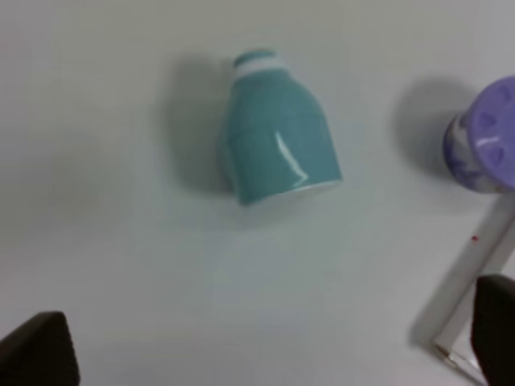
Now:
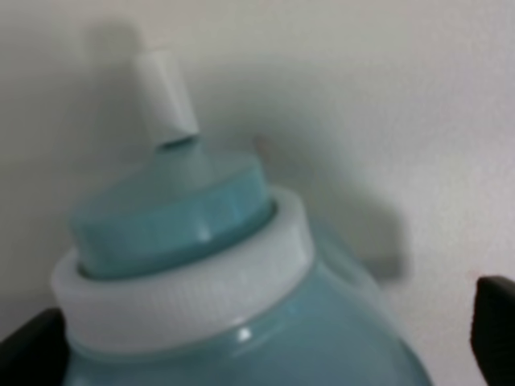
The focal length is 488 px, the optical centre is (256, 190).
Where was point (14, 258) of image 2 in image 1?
[194, 155]
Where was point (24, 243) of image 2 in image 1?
[198, 151]
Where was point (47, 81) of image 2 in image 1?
[210, 101]
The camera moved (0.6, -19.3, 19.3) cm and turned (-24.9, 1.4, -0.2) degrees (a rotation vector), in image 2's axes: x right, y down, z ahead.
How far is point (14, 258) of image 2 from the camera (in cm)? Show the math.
Match in image 1: (194, 155)
Lens distortion: small
Corrected for the turn = (194, 155) rotated by (24.9, -1.4, 0.2) degrees = (173, -81)
Parallax in y = -81 - 258 = -339 px
Pixels from centre = -81 - 190 = -271 px
Depth = (focal length * move down - pixels from centre * move ahead) / parallax = (488 * (-19.3) - (-271) * 19.3) / (-339) = (-9418.4 - (-5230.3)) / (-339) = -4188.1 / (-339) = 12.4 cm
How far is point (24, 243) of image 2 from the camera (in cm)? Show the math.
Match in image 1: (198, 151)
Lens distortion: small
Corrected for the turn = (198, 151) rotated by (24.9, -1.4, 0.2) degrees = (177, -87)
Parallax in y = -87 - 243 = -330 px
Pixels from centre = -87 - 190 = -277 px
Depth = (focal length * move down - pixels from centre * move ahead) / parallax = (488 * (-19.3) - (-277) * 19.3) / (-330) = (-9418.4 - (-5346.1)) / (-330) = -4072.3 / (-330) = 12.3 cm
